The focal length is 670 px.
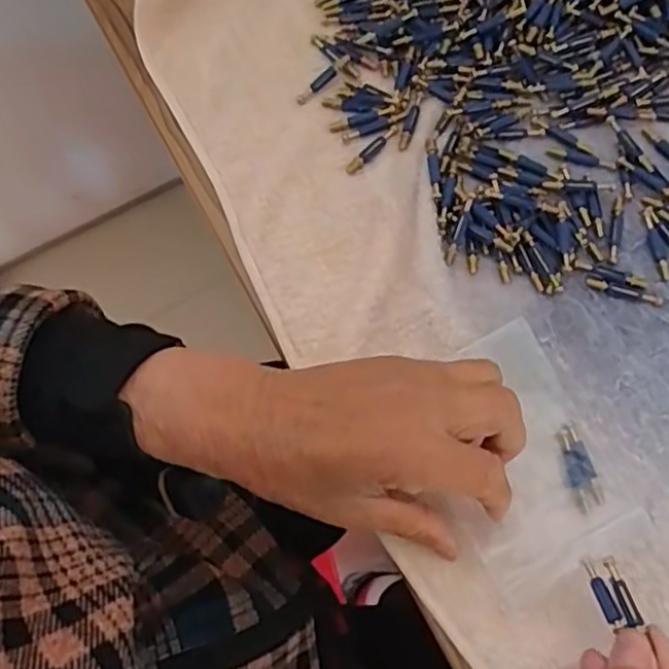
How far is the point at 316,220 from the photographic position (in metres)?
0.37

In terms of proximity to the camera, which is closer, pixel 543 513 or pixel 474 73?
pixel 543 513

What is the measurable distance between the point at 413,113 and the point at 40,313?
22.9cm

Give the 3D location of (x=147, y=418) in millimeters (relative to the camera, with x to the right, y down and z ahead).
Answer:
(-79, 35, 301)

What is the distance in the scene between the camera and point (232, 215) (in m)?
0.38

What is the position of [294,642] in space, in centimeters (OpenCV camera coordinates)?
(-2.0, 16.9, 39.1)

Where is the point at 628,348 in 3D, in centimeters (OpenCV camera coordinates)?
(15.4, 0.6, 34.2)

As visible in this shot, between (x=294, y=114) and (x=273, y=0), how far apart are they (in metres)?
0.08

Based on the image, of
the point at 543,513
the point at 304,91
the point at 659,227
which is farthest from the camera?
the point at 304,91

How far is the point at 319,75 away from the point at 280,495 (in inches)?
9.74

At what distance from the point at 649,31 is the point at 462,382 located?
0.855ft

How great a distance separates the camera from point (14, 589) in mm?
238

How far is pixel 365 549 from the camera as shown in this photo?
1012mm

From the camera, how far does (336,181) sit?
1.248ft

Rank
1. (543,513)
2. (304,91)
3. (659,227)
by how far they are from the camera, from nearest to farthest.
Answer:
(543,513) → (659,227) → (304,91)

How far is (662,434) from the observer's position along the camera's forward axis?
33.1 centimetres

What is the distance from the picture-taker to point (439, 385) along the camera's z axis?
11.42 inches

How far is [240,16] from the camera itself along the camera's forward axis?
411 millimetres

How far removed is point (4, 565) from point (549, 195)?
0.30 meters

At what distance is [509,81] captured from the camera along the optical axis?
38.3 centimetres

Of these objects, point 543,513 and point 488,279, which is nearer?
point 543,513

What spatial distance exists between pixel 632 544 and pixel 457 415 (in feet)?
0.38

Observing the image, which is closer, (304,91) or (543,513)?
(543,513)
